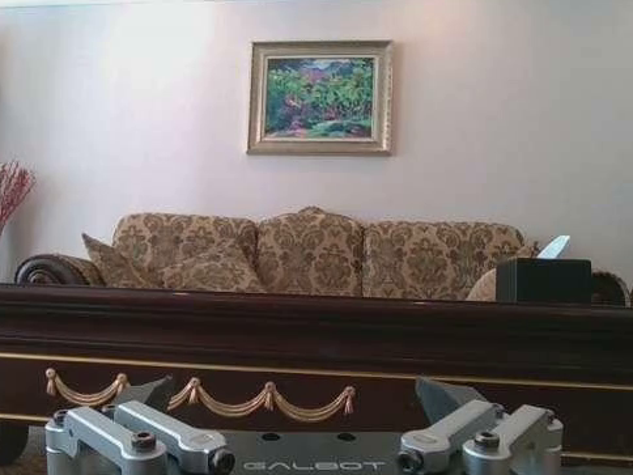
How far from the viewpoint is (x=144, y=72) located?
119.00 inches

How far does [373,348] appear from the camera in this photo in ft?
2.311

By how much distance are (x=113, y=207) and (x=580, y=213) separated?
2.568m

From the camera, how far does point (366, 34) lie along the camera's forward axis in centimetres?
301.6

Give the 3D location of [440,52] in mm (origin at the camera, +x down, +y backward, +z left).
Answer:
(-1024, -2985, -681)

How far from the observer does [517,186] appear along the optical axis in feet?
9.380

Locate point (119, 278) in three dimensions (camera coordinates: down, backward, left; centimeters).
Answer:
(16.7, -204.7, 81.3)

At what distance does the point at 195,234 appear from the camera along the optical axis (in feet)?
8.364

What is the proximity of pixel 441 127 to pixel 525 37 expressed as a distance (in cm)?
67.9

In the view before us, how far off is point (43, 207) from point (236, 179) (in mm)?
1167

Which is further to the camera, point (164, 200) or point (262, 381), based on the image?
point (164, 200)

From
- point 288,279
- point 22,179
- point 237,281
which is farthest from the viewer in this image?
point 22,179

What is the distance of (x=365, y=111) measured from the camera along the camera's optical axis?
9.627ft

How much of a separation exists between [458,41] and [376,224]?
120.7 centimetres

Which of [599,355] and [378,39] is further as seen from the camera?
[378,39]

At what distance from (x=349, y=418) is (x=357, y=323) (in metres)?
0.133

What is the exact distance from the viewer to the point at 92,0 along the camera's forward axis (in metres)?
3.102

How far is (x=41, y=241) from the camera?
113.78 inches

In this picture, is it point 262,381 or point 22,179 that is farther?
point 22,179

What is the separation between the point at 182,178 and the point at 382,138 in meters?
1.150

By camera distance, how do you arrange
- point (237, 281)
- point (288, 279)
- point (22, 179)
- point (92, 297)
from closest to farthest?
point (92, 297), point (237, 281), point (288, 279), point (22, 179)

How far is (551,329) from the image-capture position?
686 mm

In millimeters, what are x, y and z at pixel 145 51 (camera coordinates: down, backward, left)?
(-1109, -3043, 1021)
